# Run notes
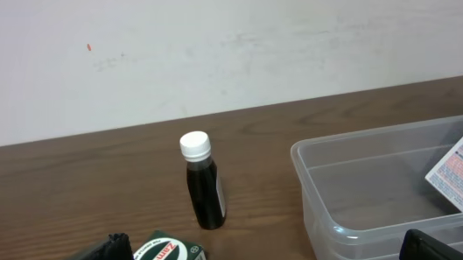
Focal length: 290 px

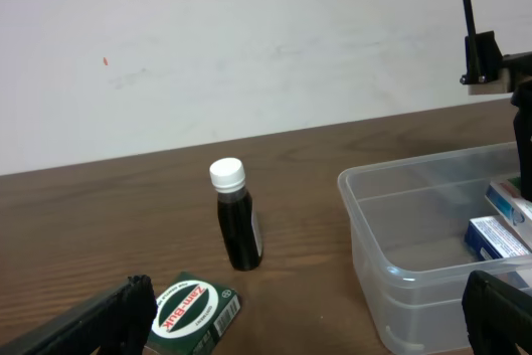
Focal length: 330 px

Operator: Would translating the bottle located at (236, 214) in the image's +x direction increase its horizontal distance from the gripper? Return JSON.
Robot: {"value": false}
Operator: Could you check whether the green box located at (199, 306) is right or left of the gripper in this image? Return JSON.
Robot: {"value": "left"}
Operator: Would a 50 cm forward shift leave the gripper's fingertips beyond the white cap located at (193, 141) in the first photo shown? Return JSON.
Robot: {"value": true}
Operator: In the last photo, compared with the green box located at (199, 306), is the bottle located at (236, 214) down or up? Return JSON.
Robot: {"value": "up"}
